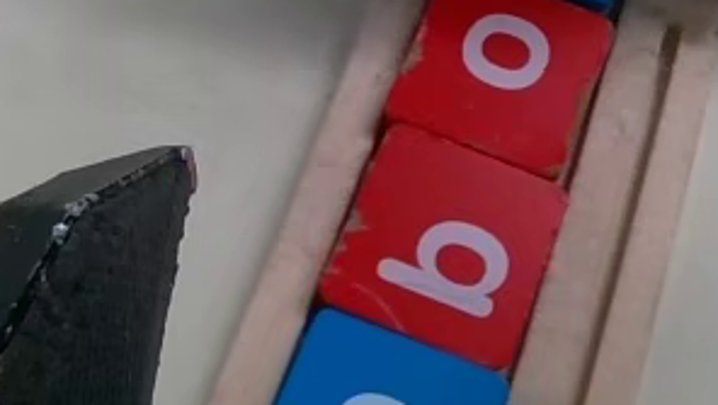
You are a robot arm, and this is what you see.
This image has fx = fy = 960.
**Question:** The red block seen at x=442, y=253 less wide than 7 cm?
A. Yes
B. No
**Answer:** A.

**Question:** Compute the depth of the red block seen at x=442, y=253 in camera coordinates.
A. 15 cm
B. 24 cm
**Answer:** A.

